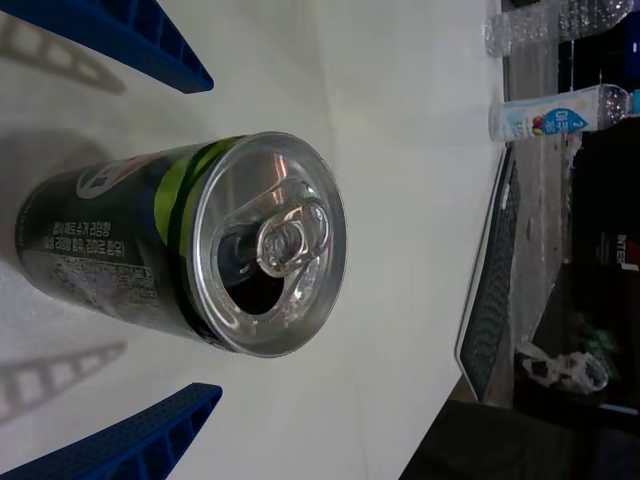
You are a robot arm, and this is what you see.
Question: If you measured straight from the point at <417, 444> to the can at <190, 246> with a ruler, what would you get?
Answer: The straight-line distance between the point at <417, 444> and the can at <190, 246> is 43.6 centimeters.

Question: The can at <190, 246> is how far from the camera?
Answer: From the viewpoint of this photo, the can at <190, 246> is 7.6 centimeters away.

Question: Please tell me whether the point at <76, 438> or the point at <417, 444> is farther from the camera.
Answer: Between the point at <76, 438> and the point at <417, 444>, the object deeper in the scene is the point at <417, 444>.

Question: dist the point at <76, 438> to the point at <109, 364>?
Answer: The point at <76, 438> and the point at <109, 364> sit about 2.8 centimeters from each other.

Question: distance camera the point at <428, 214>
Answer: The depth of the point at <428, 214> is 43.4 centimeters.

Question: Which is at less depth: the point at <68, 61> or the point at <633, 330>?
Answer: Of the two, the point at <68, 61> and the point at <633, 330>, the one nearest the camera is the point at <68, 61>.

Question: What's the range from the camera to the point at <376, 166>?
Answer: Along the camera's viewing axis, the point at <376, 166> is 33.7 centimeters out.

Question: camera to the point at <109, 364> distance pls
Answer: The estimated depth of the point at <109, 364> from the camera is 16.0 centimeters.

